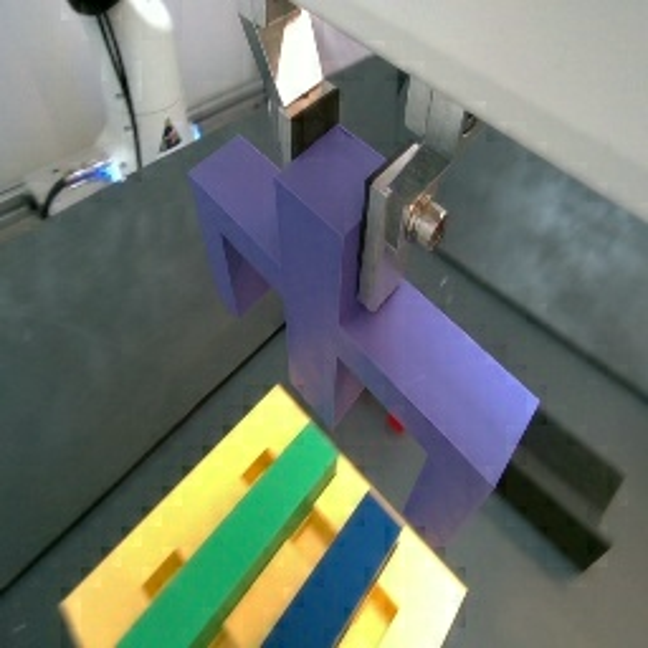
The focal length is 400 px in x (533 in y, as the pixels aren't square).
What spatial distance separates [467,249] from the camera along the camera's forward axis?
0.630 meters

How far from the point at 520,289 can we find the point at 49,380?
606 millimetres

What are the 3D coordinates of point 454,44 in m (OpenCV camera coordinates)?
(0.024, -0.036, 0.067)

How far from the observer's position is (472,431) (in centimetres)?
12.8

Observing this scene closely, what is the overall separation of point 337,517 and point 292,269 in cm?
25.6

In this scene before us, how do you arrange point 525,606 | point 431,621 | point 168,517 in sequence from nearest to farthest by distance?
point 431,621 < point 168,517 < point 525,606

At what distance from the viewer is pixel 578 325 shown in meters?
0.552

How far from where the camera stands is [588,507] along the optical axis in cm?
42.4

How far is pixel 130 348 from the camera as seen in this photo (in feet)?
1.396

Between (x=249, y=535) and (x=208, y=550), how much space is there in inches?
1.27

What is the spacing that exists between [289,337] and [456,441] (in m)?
0.081

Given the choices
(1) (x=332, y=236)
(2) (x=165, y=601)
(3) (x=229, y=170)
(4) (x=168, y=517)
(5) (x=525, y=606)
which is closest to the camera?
(1) (x=332, y=236)

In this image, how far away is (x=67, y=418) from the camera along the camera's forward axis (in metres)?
0.388

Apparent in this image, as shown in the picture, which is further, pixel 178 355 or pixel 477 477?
pixel 178 355

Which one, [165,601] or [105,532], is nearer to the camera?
[165,601]

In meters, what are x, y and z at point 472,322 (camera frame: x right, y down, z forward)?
(0.226, -0.004, 0.575)

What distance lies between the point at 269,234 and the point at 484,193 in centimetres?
55.6

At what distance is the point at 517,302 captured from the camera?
59.0 centimetres

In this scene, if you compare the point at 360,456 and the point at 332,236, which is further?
the point at 360,456

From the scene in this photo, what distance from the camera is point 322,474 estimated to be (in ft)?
1.144

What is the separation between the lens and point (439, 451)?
134 mm

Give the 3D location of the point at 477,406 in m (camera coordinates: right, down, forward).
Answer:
(0.054, 0.020, 0.132)

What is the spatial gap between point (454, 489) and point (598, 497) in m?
0.393
